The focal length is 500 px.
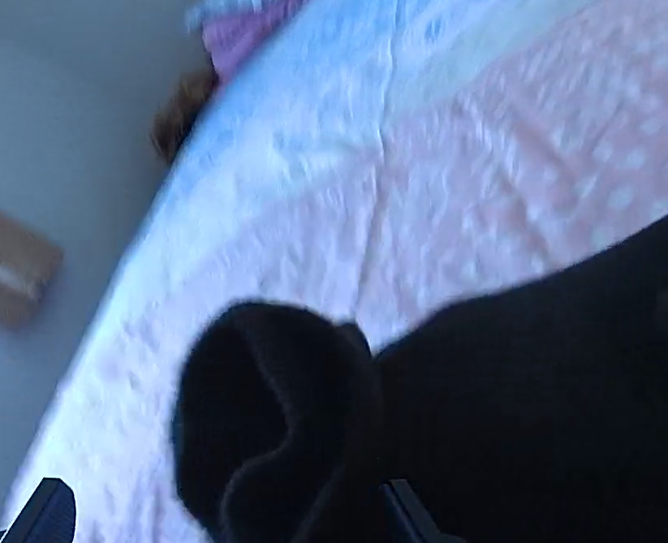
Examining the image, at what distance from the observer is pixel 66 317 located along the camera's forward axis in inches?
60.91

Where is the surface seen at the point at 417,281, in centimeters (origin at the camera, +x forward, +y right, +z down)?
(21.0, 3.6, 0.3)

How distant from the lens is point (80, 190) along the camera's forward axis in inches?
68.01

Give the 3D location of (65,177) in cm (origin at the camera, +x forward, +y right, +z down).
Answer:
(169.8, -100.2, -39.6)

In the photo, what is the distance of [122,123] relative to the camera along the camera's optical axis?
1960 mm

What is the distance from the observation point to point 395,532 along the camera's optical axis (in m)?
0.090

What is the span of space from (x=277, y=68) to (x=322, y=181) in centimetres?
54.3

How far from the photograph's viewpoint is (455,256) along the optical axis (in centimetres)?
20.2

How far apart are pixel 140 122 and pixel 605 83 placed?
2144 mm

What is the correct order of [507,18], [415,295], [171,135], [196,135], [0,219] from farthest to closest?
[171,135], [0,219], [196,135], [507,18], [415,295]

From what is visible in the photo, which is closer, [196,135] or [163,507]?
[163,507]

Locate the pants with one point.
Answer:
(621, 402)

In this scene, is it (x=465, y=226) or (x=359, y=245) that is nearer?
(x=465, y=226)

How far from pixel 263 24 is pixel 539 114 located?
1.186 m

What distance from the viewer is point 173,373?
37.0cm

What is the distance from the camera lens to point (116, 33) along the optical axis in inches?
68.90

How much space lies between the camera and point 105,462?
0.361 metres

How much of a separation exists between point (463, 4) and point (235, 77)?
39.03 inches
